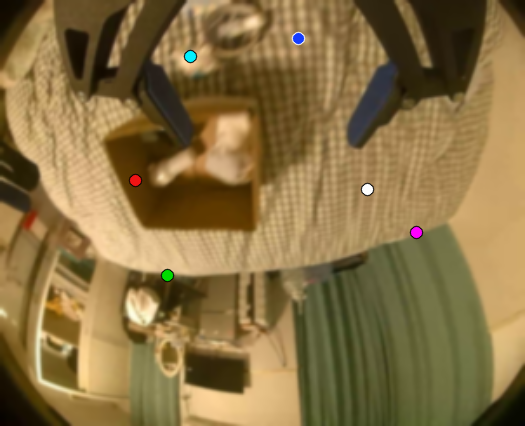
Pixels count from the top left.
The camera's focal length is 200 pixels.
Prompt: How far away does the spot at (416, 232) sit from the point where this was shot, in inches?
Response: 21

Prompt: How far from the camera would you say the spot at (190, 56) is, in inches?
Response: 8

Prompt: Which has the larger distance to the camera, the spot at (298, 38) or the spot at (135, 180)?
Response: spot at (135, 180)

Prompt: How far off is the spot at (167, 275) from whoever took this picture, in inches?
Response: 55

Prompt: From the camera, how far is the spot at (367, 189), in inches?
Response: 16

